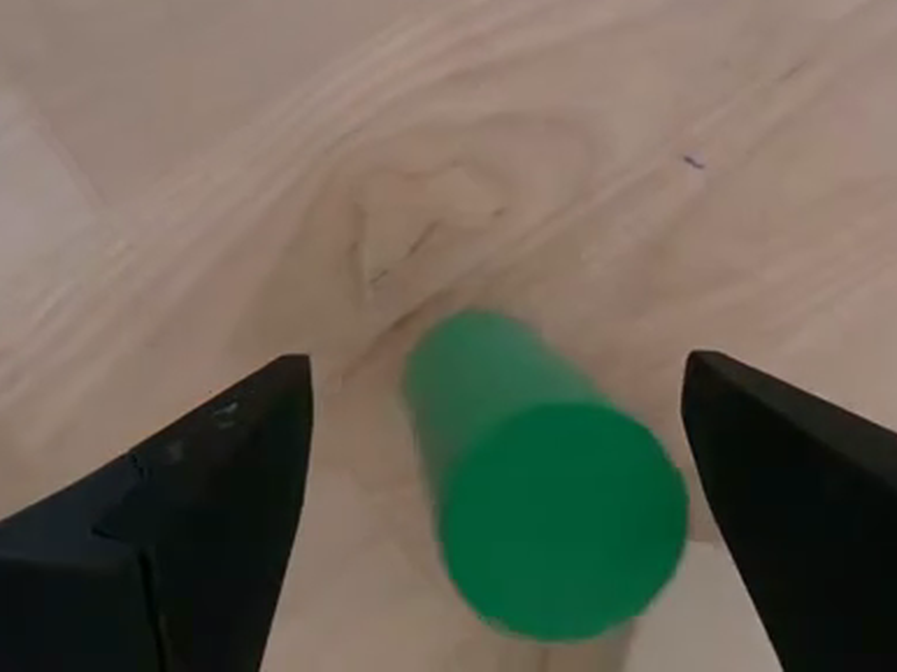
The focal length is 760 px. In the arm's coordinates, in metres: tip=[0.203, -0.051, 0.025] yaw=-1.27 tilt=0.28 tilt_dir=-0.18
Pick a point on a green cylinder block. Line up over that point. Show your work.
Green cylinder block: at (533, 480)
Where the gripper would land: (491, 392)
Offset right in the picture ≈ 0.000 m
Offset up in the picture ≈ -0.005 m
Picture right, in the arm's axes = (cos(yaw), sin(yaw)) = (cos(-1.27), sin(-1.27)) = (0.296, -0.955)
Picture up, in the arm's axes = (-sin(yaw), cos(yaw)) = (0.955, 0.296)
Move = offset right × picture right + offset up × picture up = 0.000 × (0.296, -0.955) + (-0.005) × (0.955, 0.296) = (-0.005, -0.001) m
New position = tip + move = (0.203, -0.051) + (-0.005, -0.001) = (0.198, -0.052) m
Length of the move = √((-0.005)² + (-0.001)²) = 0.005 m
Already lined up (within 0.02 m)? 0.005 < 0.02, so yes
